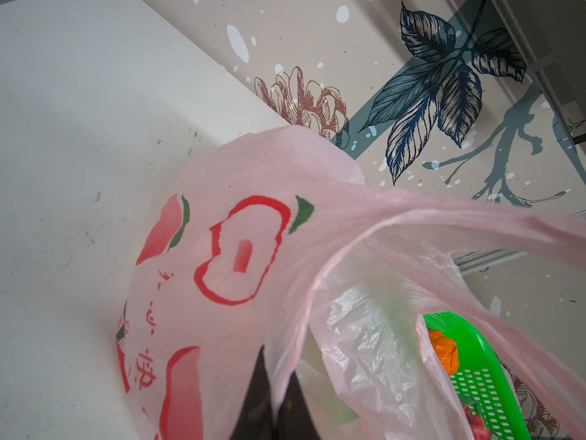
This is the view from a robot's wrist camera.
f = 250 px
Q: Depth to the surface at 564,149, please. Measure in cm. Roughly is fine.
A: Roughly 61 cm.
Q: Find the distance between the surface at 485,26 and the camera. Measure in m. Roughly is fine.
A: Roughly 0.46 m.
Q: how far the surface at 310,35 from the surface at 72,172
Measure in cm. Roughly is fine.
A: About 45 cm, straight-line.
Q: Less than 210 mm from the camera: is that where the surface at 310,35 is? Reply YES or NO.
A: NO
